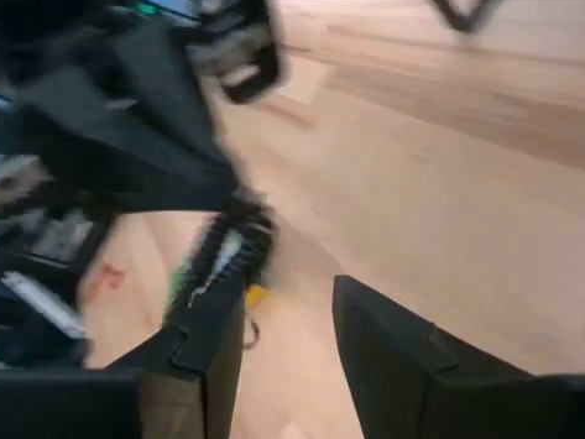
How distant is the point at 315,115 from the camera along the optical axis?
1.175ft

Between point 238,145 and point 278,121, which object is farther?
point 238,145

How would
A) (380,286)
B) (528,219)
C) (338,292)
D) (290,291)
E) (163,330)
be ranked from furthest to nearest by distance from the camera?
(290,291) → (380,286) → (528,219) → (338,292) → (163,330)

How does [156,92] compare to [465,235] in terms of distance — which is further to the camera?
[465,235]

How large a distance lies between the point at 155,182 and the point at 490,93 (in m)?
0.205

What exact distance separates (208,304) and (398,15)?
12.69 inches

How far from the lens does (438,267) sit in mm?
225

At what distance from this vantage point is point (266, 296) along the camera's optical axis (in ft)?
1.027

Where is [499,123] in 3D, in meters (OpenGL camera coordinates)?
(0.114, 0.053, -0.232)

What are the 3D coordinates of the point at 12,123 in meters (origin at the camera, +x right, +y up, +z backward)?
(-0.097, 0.033, -0.130)

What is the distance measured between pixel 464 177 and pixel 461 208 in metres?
0.019

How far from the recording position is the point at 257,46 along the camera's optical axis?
0.193 meters

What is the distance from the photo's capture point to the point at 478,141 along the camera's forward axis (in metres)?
0.236

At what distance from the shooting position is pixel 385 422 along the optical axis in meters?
0.076

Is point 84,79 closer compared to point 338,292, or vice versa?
point 338,292

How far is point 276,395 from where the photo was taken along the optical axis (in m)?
0.269

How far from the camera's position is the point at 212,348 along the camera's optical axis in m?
0.065

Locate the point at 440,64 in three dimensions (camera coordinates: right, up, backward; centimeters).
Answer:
(9.9, 10.3, -27.7)

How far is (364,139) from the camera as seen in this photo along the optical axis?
11.95 inches

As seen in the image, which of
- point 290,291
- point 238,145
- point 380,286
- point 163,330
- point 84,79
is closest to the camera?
point 163,330

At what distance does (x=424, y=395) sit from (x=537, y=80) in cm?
22.2

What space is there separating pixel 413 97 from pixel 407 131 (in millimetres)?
28

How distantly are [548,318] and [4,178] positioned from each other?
8.92 inches
